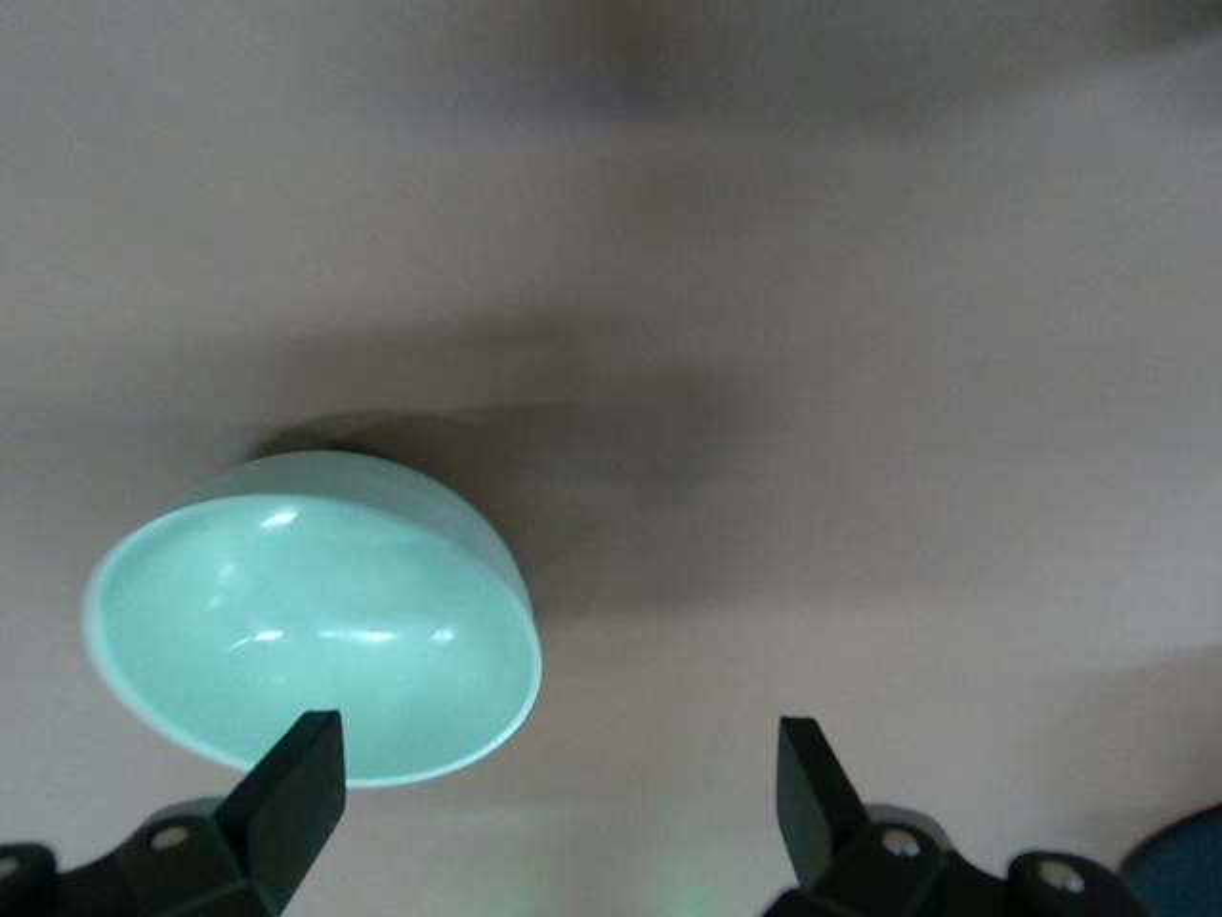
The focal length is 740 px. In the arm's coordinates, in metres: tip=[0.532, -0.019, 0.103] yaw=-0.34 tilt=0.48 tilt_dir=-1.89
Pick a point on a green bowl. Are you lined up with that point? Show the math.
Green bowl: at (316, 640)
Where the gripper would land: (576, 463)
Gap right in the picture ≈ -0.100 m
Gap up in the picture ≈ -0.070 m
Picture right, in the arm's axes = (cos(yaw), sin(yaw)) = (cos(-0.34), sin(-0.34)) = (0.943, -0.333)
Picture up, in the arm's axes = (-sin(yaw), cos(yaw)) = (0.333, 0.943)
Move = gap right × picture right + gap up × picture up = -0.100 × (0.943, -0.333) + (-0.070) × (0.333, 0.943) = (-0.118, -0.033) m
Target = tip + move = (0.532, -0.019) + (-0.118, -0.033) = (0.414, -0.052) m
Distance to move = √((-0.118)² + (-0.033)²) = 0.123 m
Lined up (within 0.02 m)? 0.123 ≥ 0.02, so no
